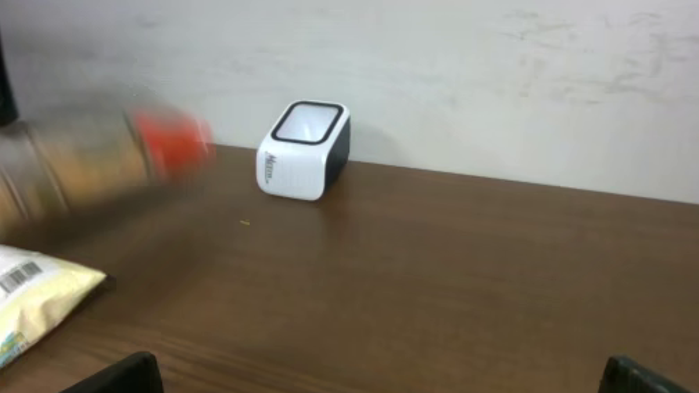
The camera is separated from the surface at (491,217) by 51.0 centimeters.
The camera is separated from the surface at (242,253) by 45.1 centimeters.
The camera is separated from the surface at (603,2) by 47.6 centimeters.
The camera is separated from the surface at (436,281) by 40.6 centimeters.
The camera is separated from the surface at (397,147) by 63.2 centimeters.
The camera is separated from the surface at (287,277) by 41.4 centimeters.
